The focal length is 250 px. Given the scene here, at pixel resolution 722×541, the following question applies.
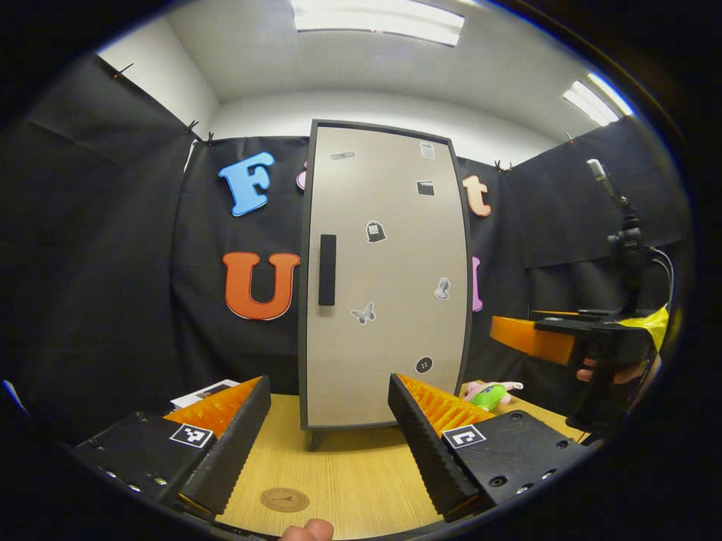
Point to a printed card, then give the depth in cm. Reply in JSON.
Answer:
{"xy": [205, 391], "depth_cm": 51.1}

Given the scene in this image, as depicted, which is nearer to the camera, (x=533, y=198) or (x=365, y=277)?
(x=365, y=277)

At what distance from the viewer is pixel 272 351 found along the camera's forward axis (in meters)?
0.822

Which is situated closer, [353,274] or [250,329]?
[353,274]

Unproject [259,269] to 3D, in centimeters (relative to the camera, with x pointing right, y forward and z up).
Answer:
(-39.1, 86.8, 0.5)

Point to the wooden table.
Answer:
(354, 472)

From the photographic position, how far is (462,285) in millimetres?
500

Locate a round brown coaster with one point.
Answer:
[284,500]

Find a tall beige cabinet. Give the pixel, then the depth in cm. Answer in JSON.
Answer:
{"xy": [384, 278], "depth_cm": 47.2}

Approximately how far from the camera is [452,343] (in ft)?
1.596

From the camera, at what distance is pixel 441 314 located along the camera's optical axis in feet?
1.597

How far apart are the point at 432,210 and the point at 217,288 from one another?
2.708 feet

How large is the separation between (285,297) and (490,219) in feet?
3.597

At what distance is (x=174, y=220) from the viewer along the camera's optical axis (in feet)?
2.610

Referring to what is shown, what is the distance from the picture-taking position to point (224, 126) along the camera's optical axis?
1.214m

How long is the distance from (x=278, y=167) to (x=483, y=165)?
115.1 cm

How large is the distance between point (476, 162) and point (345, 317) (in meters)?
1.306

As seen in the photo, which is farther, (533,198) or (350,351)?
(533,198)

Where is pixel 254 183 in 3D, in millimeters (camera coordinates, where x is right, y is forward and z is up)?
(-471, 946, 450)

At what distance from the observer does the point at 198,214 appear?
841 mm

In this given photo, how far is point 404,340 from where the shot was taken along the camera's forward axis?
0.467m
